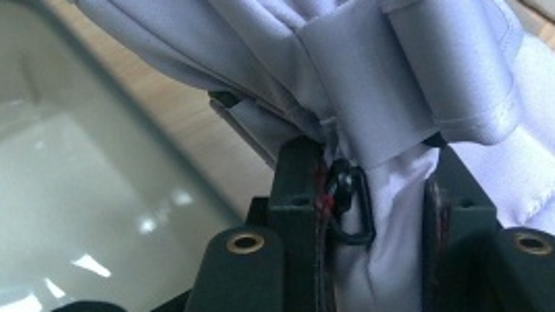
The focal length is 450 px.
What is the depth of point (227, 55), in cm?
9.3
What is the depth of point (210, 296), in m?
0.060
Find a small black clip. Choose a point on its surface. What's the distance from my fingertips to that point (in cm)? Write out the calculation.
Where the fingertips would meet: at (361, 184), depth ~ 11.2 cm
Small black clip: at (346, 177), depth ~ 8.6 cm
Ahead = object depth - fingertip depth = 8.6 - 11.2 = -2.6 cm
Right of the fingertips ~ -0.5 cm
Down from the fingertips ~ -0.3 cm
Straight-line distance = sqrt(ahead**2 + right**2 + down**2) = sqrt((-2.6)**2 + (-0.5)**2 + (-0.3)**2) = 2.7 cm
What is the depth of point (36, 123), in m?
0.274
